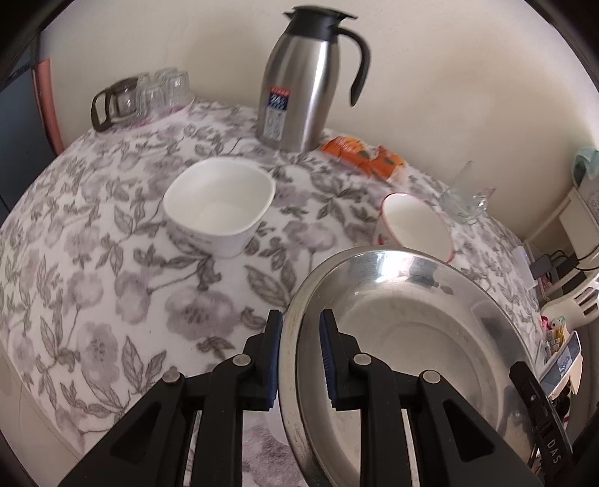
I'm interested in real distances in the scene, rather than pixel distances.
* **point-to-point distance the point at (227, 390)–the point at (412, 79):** 56.7 cm
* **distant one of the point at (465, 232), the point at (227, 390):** The point at (465, 232)
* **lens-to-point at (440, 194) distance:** 42.9 cm
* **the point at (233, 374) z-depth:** 6.9 cm
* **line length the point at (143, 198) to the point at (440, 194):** 56.3 cm
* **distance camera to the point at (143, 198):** 26.3 cm
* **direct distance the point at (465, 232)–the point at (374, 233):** 26.3 cm
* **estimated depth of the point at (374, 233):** 29.0 cm
